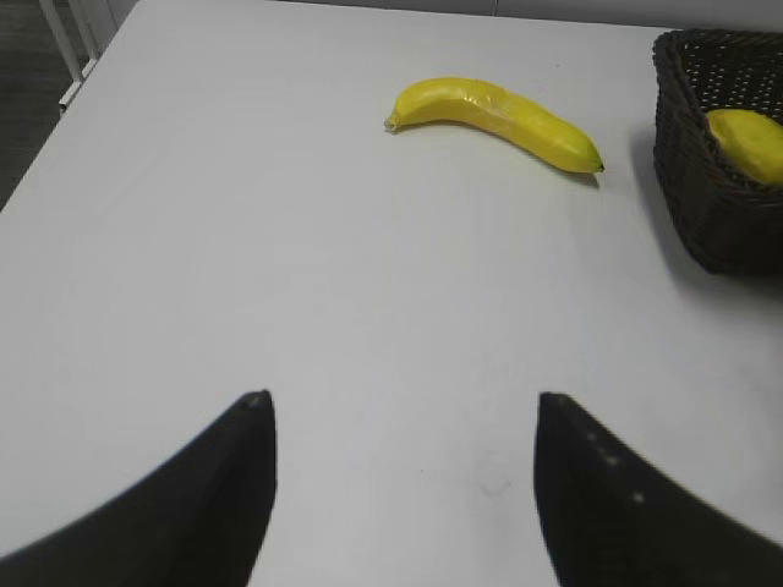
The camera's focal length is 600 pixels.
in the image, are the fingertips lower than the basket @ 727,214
Yes
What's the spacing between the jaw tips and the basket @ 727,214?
About 328 millimeters
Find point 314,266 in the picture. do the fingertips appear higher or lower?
Lower
